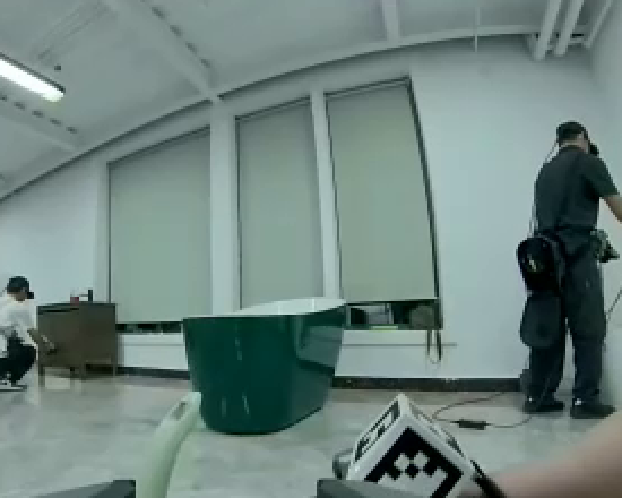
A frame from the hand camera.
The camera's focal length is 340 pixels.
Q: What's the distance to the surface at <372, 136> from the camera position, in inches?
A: The surface at <372, 136> sits 115.6 in from the camera.
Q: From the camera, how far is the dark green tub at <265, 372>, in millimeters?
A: The distance from the camera to the dark green tub at <265, 372> is 1270 mm.
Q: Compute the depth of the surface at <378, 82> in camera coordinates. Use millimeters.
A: From the lens, the surface at <378, 82> is about 3002 mm away.
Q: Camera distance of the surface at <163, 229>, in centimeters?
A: From where the picture was taken, the surface at <163, 229> is about 329.3 cm away.
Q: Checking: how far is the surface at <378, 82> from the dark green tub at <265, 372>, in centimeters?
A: The 3D distance between the surface at <378, 82> and the dark green tub at <265, 372> comes to 271.4 cm.
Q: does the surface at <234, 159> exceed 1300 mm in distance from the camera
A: yes
